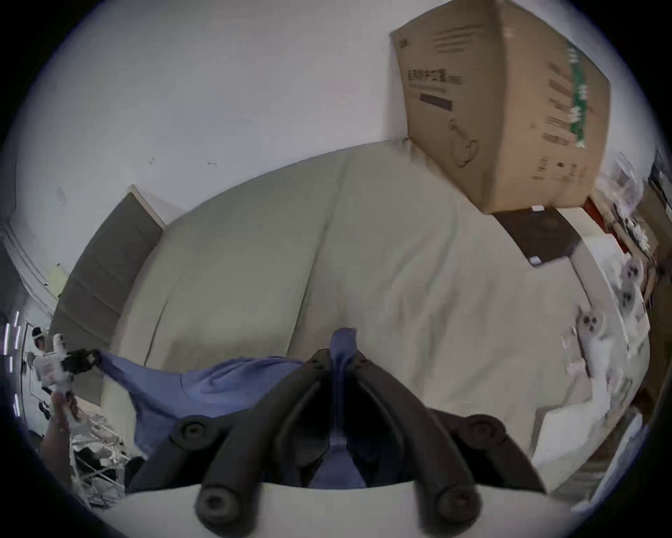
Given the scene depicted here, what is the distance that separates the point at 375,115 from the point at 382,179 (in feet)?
1.348

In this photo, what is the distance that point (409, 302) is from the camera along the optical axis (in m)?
0.299

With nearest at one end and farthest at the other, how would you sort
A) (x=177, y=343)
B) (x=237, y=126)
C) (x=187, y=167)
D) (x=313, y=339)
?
1. (x=313, y=339)
2. (x=177, y=343)
3. (x=237, y=126)
4. (x=187, y=167)

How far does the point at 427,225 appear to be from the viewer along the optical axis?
0.385m

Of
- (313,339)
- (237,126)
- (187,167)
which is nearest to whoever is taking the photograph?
(313,339)

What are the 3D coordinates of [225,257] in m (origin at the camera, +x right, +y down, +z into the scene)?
(-0.306, -0.032, 0.500)

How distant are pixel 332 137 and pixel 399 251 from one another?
671 mm

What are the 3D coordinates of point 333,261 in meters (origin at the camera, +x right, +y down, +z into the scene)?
(-0.005, -0.015, 0.388)

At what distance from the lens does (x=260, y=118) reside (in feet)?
2.092

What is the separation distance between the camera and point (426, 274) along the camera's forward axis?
0.320 m

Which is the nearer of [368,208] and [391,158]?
[368,208]

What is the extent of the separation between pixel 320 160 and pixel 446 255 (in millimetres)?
644

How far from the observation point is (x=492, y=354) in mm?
211

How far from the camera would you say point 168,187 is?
0.802 meters

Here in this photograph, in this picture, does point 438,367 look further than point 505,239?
No

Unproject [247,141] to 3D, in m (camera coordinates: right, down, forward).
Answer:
(-0.393, -0.570, 0.711)

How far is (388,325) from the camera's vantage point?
286mm

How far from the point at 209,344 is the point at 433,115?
84.8cm

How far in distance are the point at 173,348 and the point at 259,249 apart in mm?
346

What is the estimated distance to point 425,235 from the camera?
1.213 ft

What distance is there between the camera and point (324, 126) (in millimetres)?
700

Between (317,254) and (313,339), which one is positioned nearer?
(313,339)

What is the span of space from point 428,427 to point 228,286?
0.479 m
